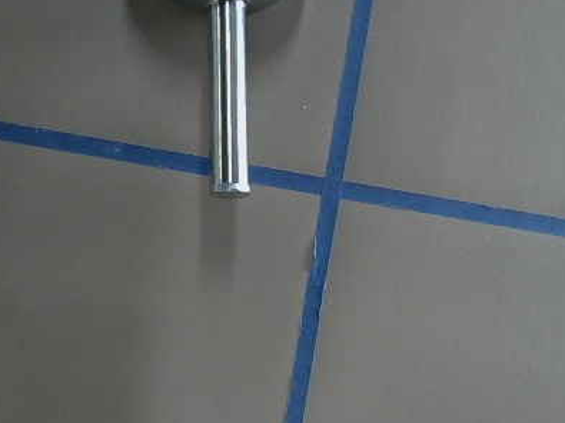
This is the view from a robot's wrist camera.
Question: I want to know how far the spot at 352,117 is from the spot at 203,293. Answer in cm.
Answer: Straight line: 12.8 centimeters.

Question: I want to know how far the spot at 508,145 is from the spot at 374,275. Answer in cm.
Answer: Straight line: 10.7 centimeters.

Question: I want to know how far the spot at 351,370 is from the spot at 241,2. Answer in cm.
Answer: Straight line: 20.3 centimeters.

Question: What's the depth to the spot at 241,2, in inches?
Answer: 12.9 inches.

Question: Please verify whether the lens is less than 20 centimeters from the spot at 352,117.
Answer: No

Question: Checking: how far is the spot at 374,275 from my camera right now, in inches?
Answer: It's 14.5 inches away.

